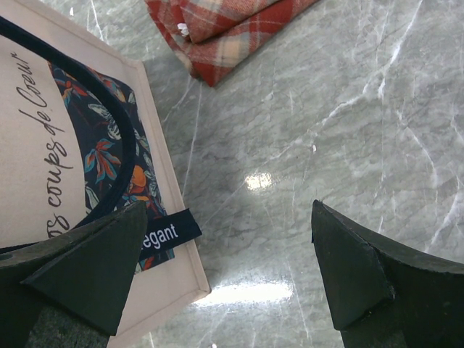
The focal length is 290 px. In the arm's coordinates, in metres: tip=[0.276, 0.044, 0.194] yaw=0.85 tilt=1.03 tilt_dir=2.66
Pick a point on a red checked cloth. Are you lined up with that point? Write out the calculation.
Red checked cloth: pixel (212, 34)
Where the gripper would land if lowered vertically: (296, 205)
Offset right in the image: about -0.092 m
Offset up in the image: about 0.209 m
Image right, in the arm's axes = (cos(yaw), sin(yaw)) = (cos(0.85), sin(0.85)) = (0.660, 0.751)
Image up, in the arm's axes = (-sin(yaw), cos(yaw)) = (-0.751, 0.660)
Move = offset right * image right + offset up * image up = -0.092 * (0.660, 0.751) + 0.209 * (-0.751, 0.660) = (-0.218, 0.069) m
Target = tip + move = (0.276, 0.044) + (-0.218, 0.069) = (0.058, 0.113) m
Length of the move = sqrt((-0.218)^2 + 0.069^2) = 0.229 m
Lined up (within 0.02 m)? 0.229 >= 0.02, so no
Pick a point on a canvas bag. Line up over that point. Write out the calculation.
Canvas bag: pixel (168, 286)
Where the gripper would land if lowered vertically: (296, 205)
Offset right in the image: about -0.133 m
Offset up in the image: about -0.089 m
Image right, in the arm's axes = (cos(yaw), sin(yaw)) = (cos(0.85), sin(0.85)) = (0.660, 0.751)
Image up, in the arm's axes = (-sin(yaw), cos(yaw)) = (-0.751, 0.660)
Move = offset right * image right + offset up * image up = -0.133 * (0.660, 0.751) + (-0.089) * (-0.751, 0.660) = (-0.021, -0.159) m
Target = tip + move = (0.276, 0.044) + (-0.021, -0.159) = (0.255, -0.115) m
Length of the move = sqrt((-0.021)^2 + (-0.159)^2) = 0.160 m
Lined up before the move (within 0.02 m)? 0.160 >= 0.02, so no
